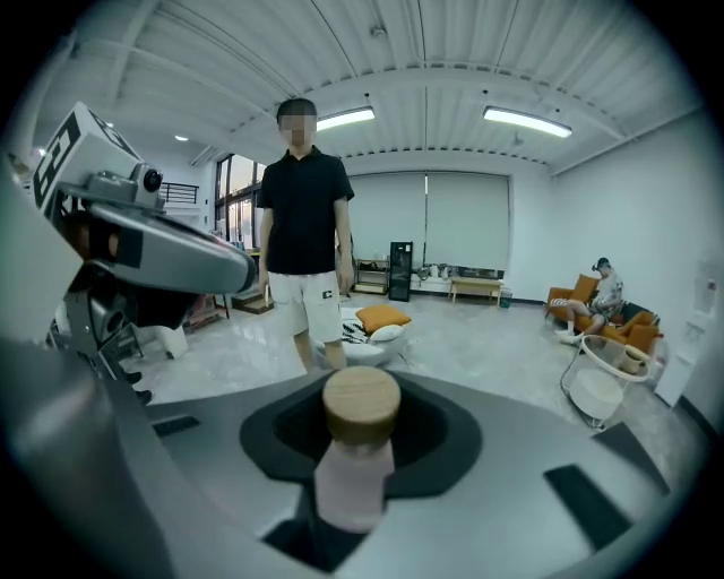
[request] what is distance of the point at <347, 193> to the camera
[reply] about 0.77 m
[request] Estimate the distance between the camera and the point at <441, 334>.
[reply] about 1.72 m
[request] How much further away from here is the point at <483, 228> than the point at <396, 347>?
[reply] about 1.43 m
[request] How far would I have to move to get from the point at <333, 198> to the point at <441, 334> in a straight line?
[reply] about 1.68 m
[request] Tell me whether the point at <333, 198> is closer to the camera than the point at <482, 256>. Reply YES or NO.
[reply] YES
[request] In this picture, how far from the camera is the point at <483, 238>?
[reply] about 2.69 m
[request] Measure the straight-line distance from the point at <482, 256> to the point at <483, 238>.
[reply] about 0.34 m
